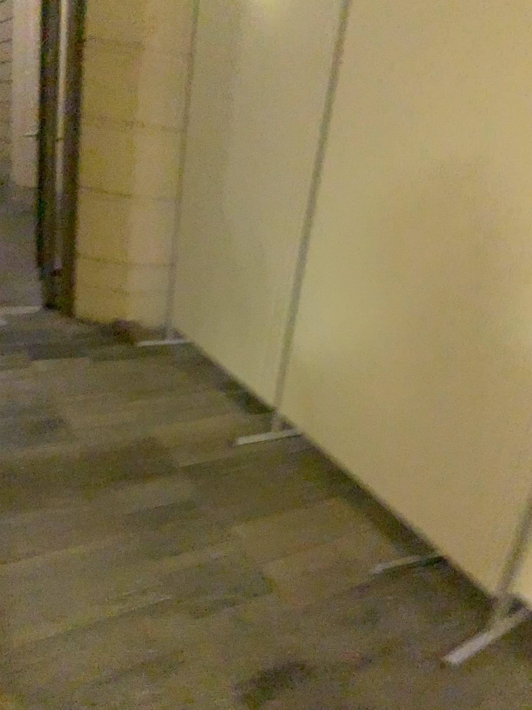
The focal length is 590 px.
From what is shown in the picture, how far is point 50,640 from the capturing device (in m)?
1.49

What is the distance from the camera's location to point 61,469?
2.19 m

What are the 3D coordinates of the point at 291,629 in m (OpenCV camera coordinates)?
(0.07, 0.78, 1.63)

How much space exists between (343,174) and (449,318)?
0.72m

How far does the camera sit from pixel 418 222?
1867 mm

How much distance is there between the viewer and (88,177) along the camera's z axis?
3529mm

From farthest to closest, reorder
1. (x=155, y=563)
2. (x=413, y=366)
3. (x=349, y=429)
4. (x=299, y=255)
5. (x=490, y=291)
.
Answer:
1. (x=299, y=255)
2. (x=349, y=429)
3. (x=413, y=366)
4. (x=155, y=563)
5. (x=490, y=291)

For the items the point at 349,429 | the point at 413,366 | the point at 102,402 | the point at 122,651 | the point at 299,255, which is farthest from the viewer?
the point at 102,402

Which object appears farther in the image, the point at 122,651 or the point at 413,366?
the point at 413,366

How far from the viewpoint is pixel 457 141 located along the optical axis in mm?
1719

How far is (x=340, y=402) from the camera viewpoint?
2.26 m

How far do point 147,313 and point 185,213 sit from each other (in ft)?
2.65

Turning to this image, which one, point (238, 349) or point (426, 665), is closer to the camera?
point (426, 665)

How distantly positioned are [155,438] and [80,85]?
218 cm

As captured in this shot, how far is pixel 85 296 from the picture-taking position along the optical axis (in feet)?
12.4

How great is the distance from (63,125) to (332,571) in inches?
119

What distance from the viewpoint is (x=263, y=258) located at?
8.75 feet

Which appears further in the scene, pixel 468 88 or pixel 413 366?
pixel 413 366

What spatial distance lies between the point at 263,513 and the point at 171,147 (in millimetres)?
2296

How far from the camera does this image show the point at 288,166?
2.47 meters

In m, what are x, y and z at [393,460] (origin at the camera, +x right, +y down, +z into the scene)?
(0.44, 0.39, 2.02)

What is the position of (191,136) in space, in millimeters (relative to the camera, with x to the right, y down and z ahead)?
(-406, -1160, 3232)

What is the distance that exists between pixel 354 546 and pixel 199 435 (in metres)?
0.89
